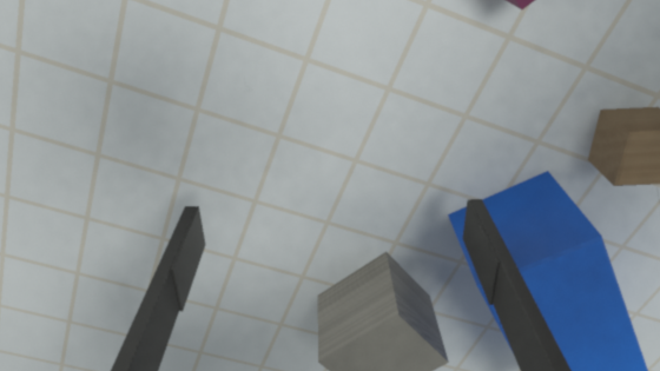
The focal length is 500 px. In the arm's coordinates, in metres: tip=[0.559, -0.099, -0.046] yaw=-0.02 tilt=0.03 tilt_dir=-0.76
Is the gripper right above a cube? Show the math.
Cube: pixel (639, 146)
Going straight down, the gripper lands at: (330, 183)
Gap right in the picture ≈ 0.106 m
Gap up in the picture ≈ 0.022 m
Picture right, in the arm's axes = (cos(yaw), sin(yaw)) = (cos(-0.02), sin(-0.02)) = (1.000, -0.020)
Picture up, in the arm's axes = (-sin(yaw), cos(yaw)) = (0.020, 1.000)
Move = gap right · picture right + gap up · picture up = 0.106 · (1.000, -0.020) + 0.022 · (0.020, 1.000) = (0.106, 0.020) m
Goal = tip + move = (0.559, -0.099) + (0.106, 0.020) = (0.665, -0.079) m
Distance to move = √(0.106² + 0.020²) = 0.108 m
Lined up (within 0.02 m)? 0.108 ≥ 0.02, so no
